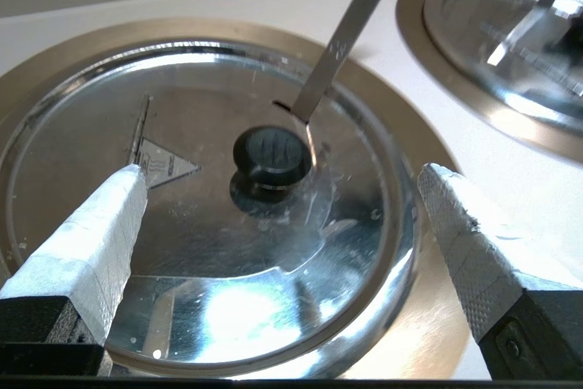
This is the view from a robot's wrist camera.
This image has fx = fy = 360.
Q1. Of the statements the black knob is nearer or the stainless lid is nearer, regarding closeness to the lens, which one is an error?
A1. The stainless lid is nearer

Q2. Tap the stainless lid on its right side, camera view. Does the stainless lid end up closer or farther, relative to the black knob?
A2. Closer

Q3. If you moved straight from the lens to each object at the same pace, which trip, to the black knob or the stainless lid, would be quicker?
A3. The black knob

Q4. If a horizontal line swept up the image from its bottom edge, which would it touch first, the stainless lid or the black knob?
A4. The black knob

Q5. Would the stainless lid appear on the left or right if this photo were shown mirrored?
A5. Left

